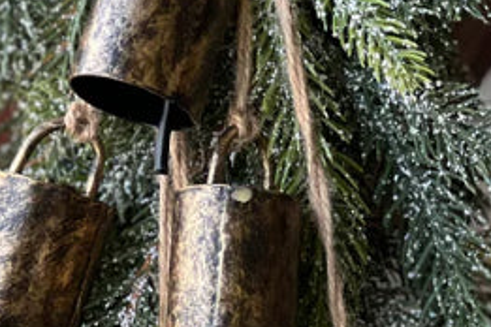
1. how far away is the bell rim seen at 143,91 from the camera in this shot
Maybe 0.706 m.
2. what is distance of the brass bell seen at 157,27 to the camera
The camera is 0.688 m from the brass bell seen at 157,27.
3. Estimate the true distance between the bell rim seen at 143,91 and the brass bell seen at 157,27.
0.025 m
